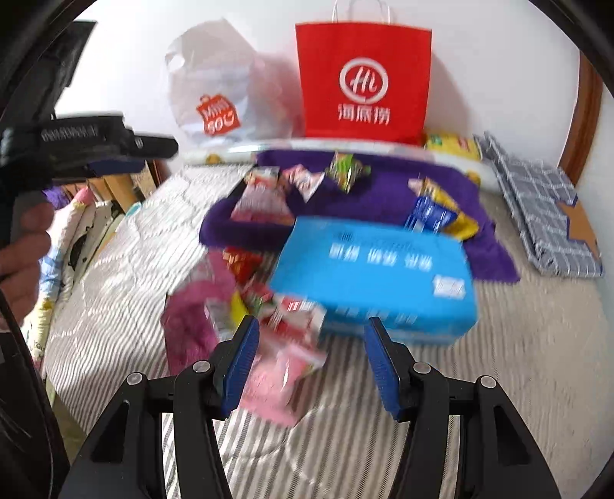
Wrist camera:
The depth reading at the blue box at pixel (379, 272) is 0.16 m.
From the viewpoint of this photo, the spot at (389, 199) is 0.31 m away.
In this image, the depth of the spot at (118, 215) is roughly 0.77 m.
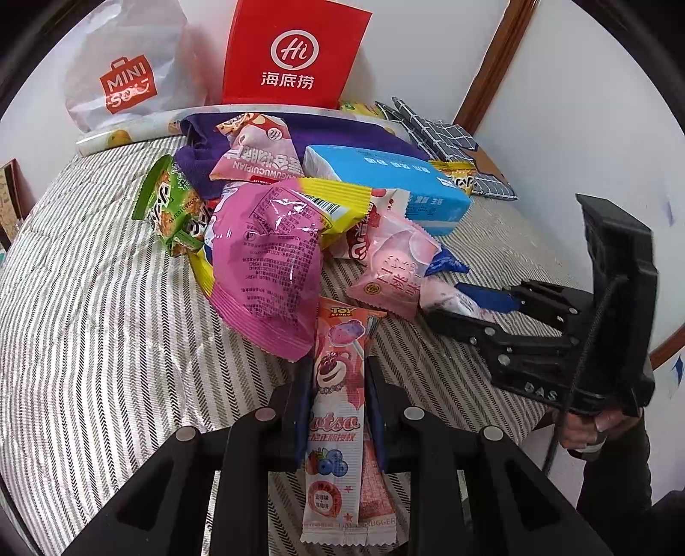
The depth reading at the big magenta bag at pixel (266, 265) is 0.11 m.
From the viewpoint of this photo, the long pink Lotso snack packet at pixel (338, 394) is 0.09 m away.
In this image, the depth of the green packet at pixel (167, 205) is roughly 0.14 m.
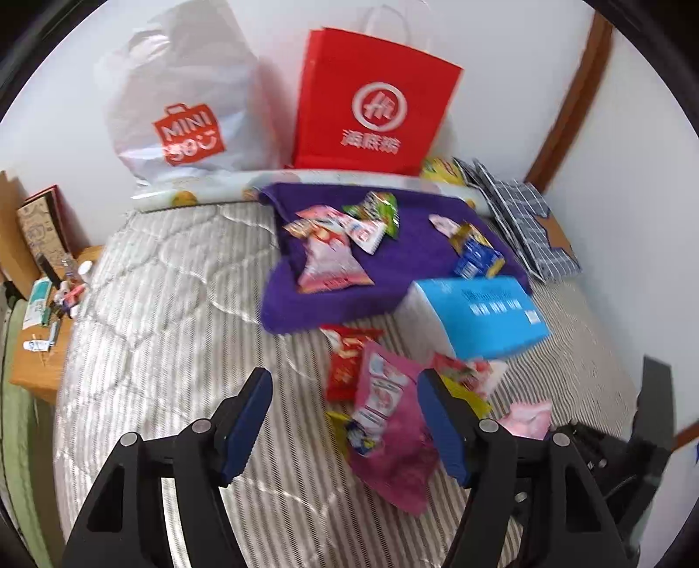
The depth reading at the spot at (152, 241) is 0.27 m.
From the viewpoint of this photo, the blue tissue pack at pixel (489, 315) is 0.22 m away.
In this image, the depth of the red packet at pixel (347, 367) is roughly 0.21 m.
